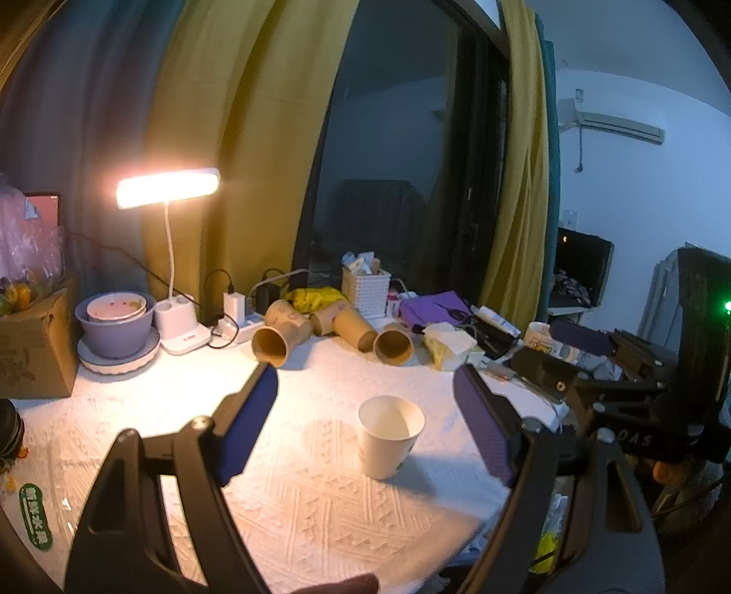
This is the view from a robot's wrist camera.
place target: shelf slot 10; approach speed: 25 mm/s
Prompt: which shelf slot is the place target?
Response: shelf slot 10

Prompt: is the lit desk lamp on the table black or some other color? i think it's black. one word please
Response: white

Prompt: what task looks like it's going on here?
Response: picking up a paper cup

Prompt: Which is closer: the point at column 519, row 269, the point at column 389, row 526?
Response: The point at column 389, row 526

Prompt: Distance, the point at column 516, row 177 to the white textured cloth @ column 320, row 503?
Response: ~1307 millimetres

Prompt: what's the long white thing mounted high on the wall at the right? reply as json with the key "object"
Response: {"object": "air conditioner"}

